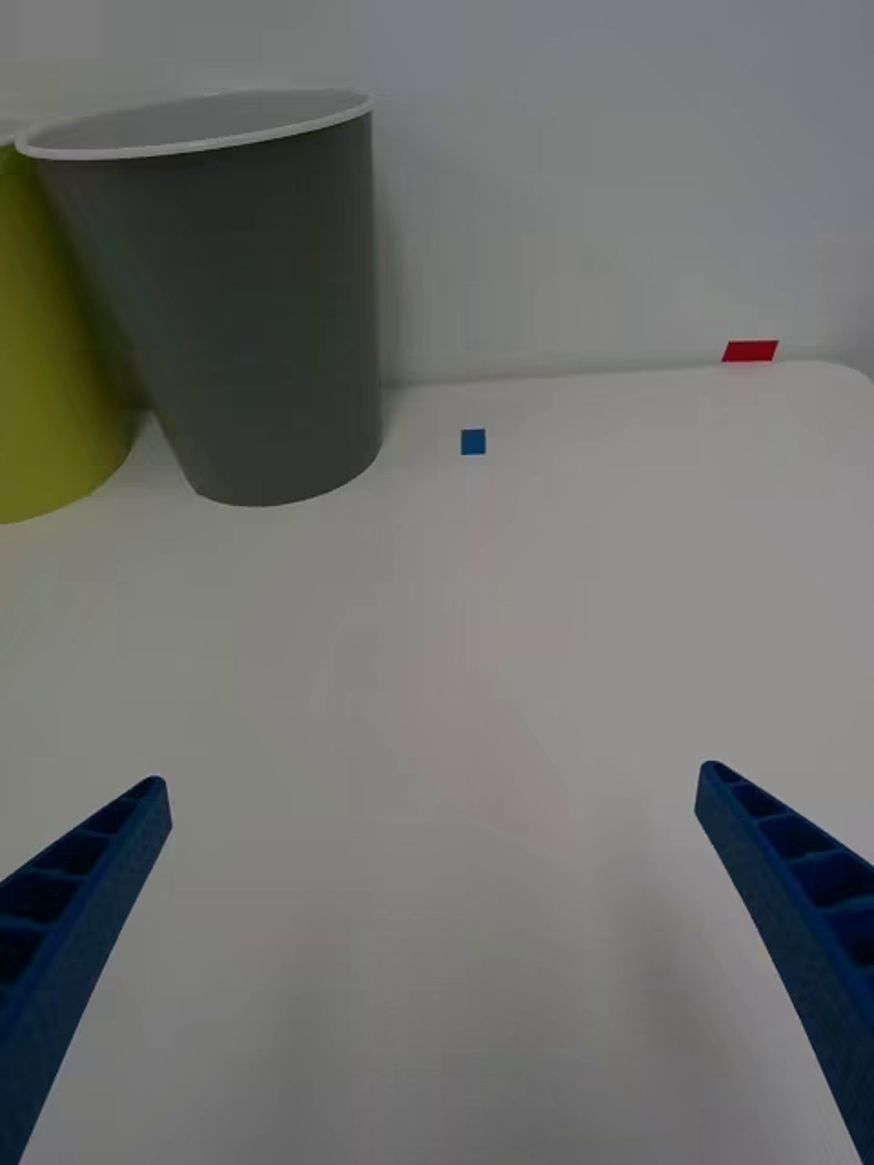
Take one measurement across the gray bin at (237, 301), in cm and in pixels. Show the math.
Actual size ≈ 27.6 cm
Edges: (193, 97), (207, 497)
Size in pixels = √((207 - 193)² + (497 - 97)²) = 400 px
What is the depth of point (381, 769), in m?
0.333
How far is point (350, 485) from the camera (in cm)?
51.8
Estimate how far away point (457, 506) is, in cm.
48.7
